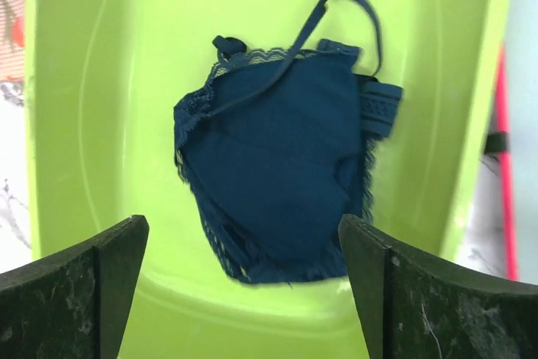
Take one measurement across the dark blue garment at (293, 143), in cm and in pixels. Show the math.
Actual size ~ 13.6 cm
Endpoints: (175, 112), (372, 164)
Apparent size = sqrt((372 - 175)**2 + (164 - 112)**2) = 204 px
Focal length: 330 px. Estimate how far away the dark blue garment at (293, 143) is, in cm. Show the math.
Distance from the camera = focal length * actual size / apparent size = 330 * 13.6 / 204 = 22.0 cm
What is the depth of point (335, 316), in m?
0.269
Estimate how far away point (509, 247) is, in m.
0.214
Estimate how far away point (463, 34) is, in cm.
17.6
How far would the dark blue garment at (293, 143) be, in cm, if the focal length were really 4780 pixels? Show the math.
Distance from the camera = focal length * actual size / apparent size = 4780 * 13.6 / 204 = 318.7 cm
